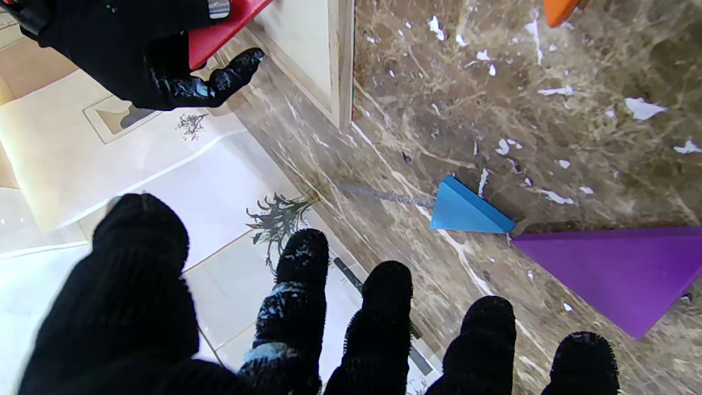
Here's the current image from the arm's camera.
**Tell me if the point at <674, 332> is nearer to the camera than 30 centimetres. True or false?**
True.

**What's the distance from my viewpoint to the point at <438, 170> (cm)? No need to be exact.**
Roughly 24 centimetres.

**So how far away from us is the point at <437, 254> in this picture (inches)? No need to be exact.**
Depth: 12 inches.

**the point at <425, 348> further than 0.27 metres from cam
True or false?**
True.

